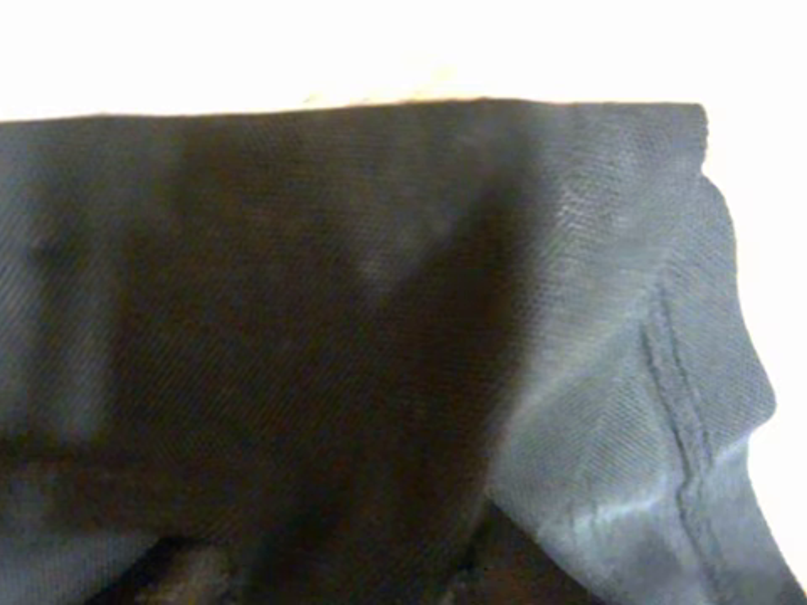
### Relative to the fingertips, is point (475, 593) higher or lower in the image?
Lower

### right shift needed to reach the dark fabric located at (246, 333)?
No

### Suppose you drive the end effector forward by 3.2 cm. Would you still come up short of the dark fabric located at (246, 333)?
No

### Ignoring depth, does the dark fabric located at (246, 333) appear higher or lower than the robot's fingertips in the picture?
Higher

